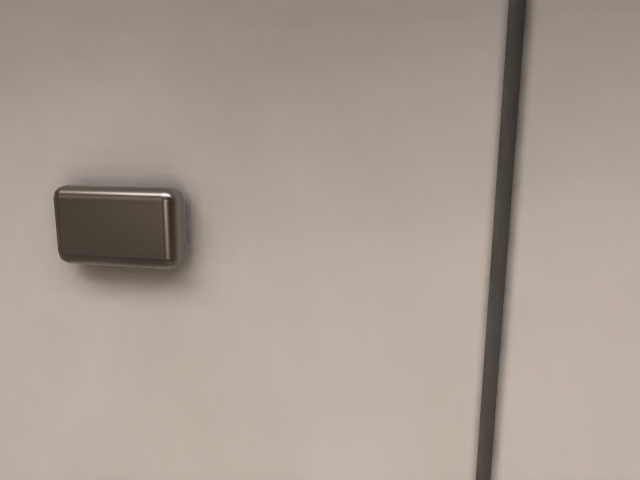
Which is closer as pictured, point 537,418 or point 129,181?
point 537,418

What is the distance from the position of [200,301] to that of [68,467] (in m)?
0.20

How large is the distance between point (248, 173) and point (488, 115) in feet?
0.54

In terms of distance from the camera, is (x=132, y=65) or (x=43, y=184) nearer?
(x=132, y=65)

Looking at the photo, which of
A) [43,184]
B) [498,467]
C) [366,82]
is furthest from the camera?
[43,184]

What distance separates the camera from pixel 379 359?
344mm

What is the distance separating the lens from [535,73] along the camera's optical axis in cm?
29.4

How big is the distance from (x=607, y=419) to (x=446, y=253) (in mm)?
152

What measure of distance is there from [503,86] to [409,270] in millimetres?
136

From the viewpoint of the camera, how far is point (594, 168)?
29.6cm

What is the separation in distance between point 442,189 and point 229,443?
0.25 metres

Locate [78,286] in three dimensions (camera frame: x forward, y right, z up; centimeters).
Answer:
(38.5, -19.3, -3.7)

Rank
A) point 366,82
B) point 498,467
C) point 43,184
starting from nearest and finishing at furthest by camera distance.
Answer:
point 366,82, point 498,467, point 43,184

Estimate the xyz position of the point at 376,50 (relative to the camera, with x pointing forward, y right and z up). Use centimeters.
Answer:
(31.0, 3.6, 12.2)

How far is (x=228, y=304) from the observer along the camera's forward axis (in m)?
0.36

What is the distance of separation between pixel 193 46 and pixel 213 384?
249 millimetres

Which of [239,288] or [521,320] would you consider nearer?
[521,320]

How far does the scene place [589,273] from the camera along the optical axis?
30.6cm

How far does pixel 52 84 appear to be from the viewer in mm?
360

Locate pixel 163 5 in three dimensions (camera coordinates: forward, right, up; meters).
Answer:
(0.333, -0.108, 0.162)

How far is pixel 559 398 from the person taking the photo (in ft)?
1.06

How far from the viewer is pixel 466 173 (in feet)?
1.02

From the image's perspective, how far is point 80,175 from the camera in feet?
1.21
